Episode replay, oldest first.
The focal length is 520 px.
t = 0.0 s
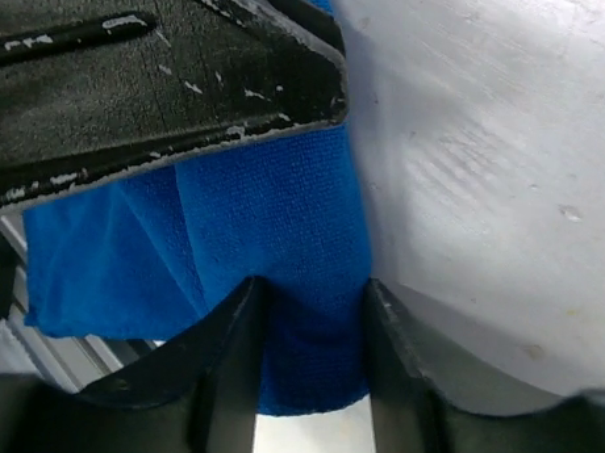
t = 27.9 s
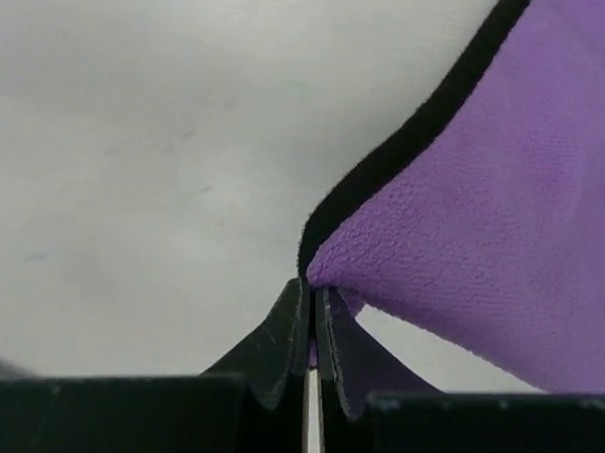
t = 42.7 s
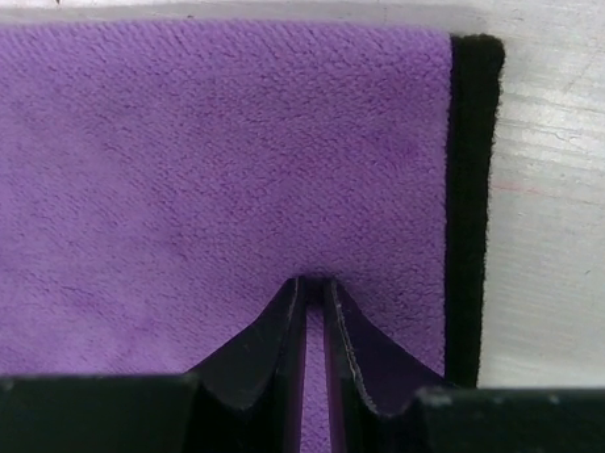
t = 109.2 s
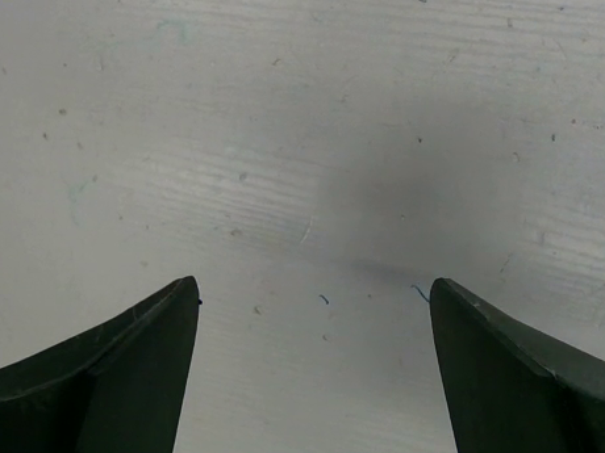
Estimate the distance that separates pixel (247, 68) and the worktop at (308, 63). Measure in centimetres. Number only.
2.4
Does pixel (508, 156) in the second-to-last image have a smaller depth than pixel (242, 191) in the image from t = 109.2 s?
yep
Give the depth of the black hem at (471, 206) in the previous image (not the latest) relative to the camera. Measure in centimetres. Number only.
13.2
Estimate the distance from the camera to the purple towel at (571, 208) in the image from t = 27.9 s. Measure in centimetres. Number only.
23.4
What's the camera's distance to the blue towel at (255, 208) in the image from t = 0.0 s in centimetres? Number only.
13.4
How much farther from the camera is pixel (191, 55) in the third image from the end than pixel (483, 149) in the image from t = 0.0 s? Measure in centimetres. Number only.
15.2
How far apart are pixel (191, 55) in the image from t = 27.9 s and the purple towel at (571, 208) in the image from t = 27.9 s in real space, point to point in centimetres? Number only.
20.5
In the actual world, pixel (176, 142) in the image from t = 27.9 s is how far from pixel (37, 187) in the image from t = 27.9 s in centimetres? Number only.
9.7
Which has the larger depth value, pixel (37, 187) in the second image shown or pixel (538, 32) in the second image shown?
pixel (37, 187) in the second image shown
